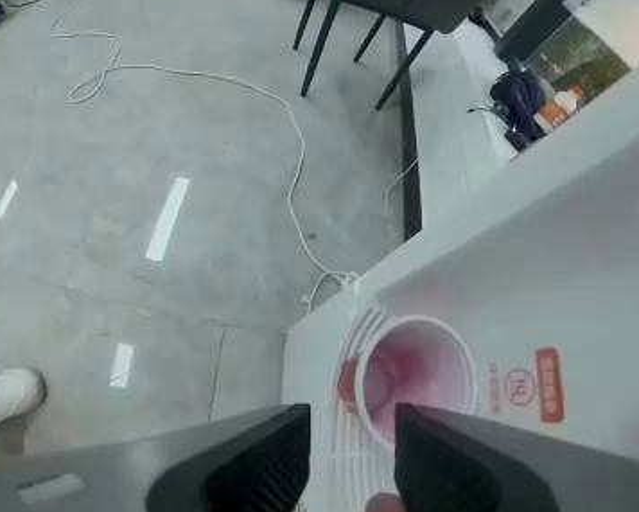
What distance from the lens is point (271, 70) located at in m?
0.97

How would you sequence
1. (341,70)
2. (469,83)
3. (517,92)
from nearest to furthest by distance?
(517,92)
(469,83)
(341,70)

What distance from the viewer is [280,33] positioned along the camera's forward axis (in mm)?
1097

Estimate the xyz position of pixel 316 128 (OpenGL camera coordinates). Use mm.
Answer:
(-15, 444, -909)

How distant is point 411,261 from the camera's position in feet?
0.54

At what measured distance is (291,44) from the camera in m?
1.08

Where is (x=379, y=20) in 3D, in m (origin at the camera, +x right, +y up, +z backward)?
(0.231, 1.026, -0.964)

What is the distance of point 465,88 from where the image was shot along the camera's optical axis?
672mm

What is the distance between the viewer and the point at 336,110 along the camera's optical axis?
98.0cm

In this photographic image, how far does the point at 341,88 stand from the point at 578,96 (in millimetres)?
855

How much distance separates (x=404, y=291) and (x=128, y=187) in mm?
768

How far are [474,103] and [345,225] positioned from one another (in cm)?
50.5

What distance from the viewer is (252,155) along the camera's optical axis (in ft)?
2.60

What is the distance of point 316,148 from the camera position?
87.6cm

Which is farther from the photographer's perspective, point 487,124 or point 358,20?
point 358,20

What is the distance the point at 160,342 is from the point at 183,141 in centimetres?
56.2

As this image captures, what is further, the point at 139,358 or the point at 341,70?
the point at 341,70

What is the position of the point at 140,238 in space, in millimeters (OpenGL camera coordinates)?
(-438, 48, -617)

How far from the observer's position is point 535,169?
0.09 meters

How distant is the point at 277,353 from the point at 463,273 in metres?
0.56

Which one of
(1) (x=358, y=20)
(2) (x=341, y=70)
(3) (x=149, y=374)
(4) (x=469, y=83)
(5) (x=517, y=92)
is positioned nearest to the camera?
(3) (x=149, y=374)

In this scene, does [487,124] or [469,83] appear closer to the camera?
[487,124]

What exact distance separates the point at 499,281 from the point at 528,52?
4.453 ft
